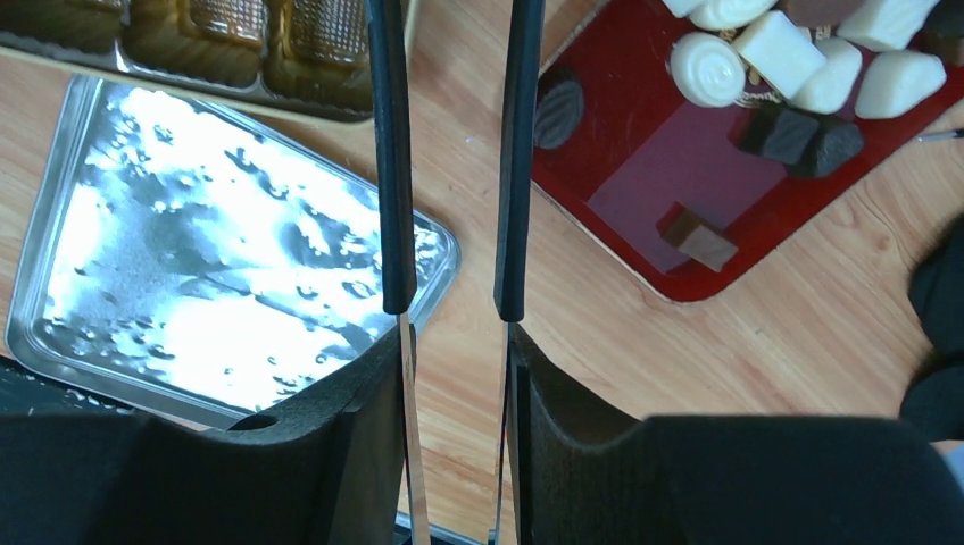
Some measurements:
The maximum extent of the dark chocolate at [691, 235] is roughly 3.8 centimetres.
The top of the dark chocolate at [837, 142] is 2.0 centimetres above the tabletop.
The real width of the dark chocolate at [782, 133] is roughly 2.9 centimetres.
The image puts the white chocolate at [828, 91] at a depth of 22.5 centimetres.
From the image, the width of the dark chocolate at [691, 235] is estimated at 2.0 centimetres.
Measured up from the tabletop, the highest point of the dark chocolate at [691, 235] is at 1.8 centimetres.
